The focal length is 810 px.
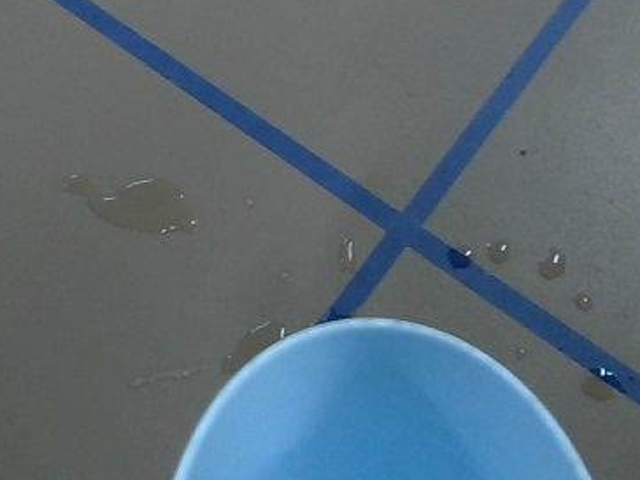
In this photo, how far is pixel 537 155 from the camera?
0.337 metres

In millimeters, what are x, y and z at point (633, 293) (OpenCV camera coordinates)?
(122, 20, 321)

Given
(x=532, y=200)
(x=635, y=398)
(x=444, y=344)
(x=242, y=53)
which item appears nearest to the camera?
(x=444, y=344)

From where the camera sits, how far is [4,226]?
33.8cm

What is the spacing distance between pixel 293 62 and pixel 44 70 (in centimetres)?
11.3

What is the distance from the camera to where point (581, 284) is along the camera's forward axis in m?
0.323

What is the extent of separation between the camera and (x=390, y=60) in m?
0.351

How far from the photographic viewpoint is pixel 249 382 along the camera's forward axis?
0.541 ft

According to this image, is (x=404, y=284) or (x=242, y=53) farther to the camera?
(x=242, y=53)

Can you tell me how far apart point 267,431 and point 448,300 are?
15.6 cm

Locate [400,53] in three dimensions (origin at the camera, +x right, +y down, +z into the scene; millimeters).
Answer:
(36, -82, 352)

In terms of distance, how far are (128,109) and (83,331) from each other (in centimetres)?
9.8

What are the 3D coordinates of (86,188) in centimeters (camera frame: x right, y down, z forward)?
(-9.9, -2.2, 34.1)

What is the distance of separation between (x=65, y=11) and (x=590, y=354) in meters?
0.271

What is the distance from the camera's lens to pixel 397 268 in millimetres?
327

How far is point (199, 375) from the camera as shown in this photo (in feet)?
1.047

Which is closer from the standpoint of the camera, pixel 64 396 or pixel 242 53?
pixel 64 396

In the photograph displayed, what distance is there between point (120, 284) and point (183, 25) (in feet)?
0.398

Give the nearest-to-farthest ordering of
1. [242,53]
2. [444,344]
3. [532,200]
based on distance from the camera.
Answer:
[444,344] < [532,200] < [242,53]

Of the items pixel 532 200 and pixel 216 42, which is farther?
pixel 216 42

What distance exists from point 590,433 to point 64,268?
0.703 feet

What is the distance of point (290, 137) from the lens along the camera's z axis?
1.125 feet

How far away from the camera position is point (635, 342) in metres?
0.316
